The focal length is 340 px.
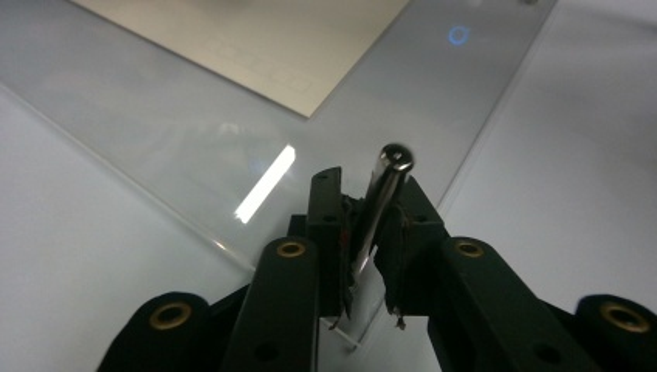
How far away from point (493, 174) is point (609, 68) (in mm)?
126

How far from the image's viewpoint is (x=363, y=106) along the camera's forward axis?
0.189m

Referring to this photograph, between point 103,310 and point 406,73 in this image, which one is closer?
point 103,310

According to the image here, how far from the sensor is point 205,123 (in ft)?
0.604

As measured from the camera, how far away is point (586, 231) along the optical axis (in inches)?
5.86

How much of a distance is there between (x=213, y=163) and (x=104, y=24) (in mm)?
138

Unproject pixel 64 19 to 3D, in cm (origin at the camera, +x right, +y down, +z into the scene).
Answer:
(-17.4, -11.0, 21.9)

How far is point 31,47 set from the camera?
0.677 ft

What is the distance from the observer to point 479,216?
151 millimetres

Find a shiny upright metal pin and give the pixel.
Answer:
[386, 203]

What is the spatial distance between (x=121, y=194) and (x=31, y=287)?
5.0 cm

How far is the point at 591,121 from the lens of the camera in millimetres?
184

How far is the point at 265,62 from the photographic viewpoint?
0.668 ft

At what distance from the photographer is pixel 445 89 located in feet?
0.639

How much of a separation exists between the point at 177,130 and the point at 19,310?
102mm

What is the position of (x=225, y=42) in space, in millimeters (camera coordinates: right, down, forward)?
(-65, -90, 211)

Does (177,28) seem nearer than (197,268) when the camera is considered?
No

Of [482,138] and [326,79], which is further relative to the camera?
[326,79]
